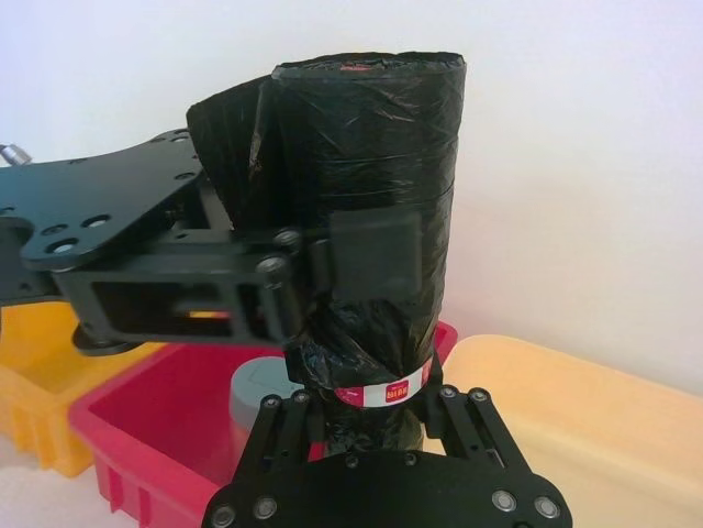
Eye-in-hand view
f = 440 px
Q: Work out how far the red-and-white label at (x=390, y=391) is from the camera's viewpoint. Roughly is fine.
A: approximately 138 millimeters
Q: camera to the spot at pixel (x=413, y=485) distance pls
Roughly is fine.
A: approximately 104 millimeters
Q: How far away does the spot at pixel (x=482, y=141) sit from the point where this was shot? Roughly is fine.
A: approximately 404 millimeters
